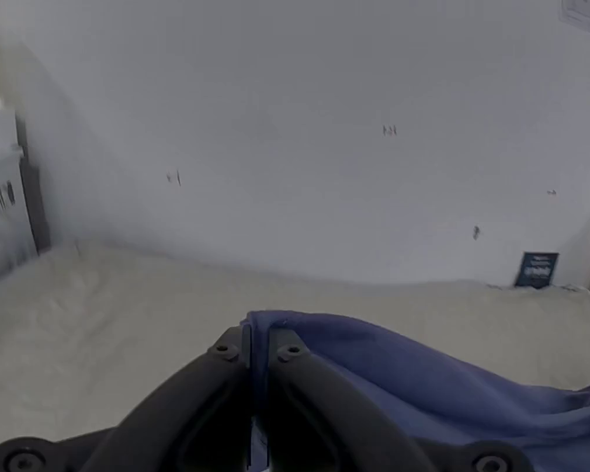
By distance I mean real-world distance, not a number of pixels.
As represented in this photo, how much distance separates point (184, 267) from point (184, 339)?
32.5 centimetres

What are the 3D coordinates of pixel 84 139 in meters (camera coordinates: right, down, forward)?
(-0.729, -0.317, 0.959)

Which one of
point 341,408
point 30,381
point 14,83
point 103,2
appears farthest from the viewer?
point 14,83

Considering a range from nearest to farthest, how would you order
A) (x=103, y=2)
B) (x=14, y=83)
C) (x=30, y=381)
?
(x=30, y=381)
(x=103, y=2)
(x=14, y=83)

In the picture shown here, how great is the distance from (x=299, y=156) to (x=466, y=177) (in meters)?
0.508

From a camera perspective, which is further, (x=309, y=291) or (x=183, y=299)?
(x=309, y=291)

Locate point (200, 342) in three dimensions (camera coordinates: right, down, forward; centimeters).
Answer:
(-21.0, 24.9, 71.7)

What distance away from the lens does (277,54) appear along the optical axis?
80.3cm

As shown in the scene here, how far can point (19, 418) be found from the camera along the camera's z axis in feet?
1.366

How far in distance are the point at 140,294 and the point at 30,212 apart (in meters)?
0.798

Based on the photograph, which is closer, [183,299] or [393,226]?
[183,299]

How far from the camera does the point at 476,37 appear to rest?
0.729 meters

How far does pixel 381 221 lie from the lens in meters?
0.981

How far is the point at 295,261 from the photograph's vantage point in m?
1.060

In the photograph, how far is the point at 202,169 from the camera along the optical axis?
0.965m

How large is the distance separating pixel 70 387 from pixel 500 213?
4.023 feet

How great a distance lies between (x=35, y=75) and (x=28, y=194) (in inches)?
20.09

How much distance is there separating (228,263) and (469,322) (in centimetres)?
76.5

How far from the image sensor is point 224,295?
0.902 meters

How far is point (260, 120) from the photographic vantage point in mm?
887

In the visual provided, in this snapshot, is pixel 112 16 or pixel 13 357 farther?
pixel 112 16

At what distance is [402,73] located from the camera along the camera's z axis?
799 mm

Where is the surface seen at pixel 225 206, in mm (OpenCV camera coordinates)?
(-216, -90, 1007)
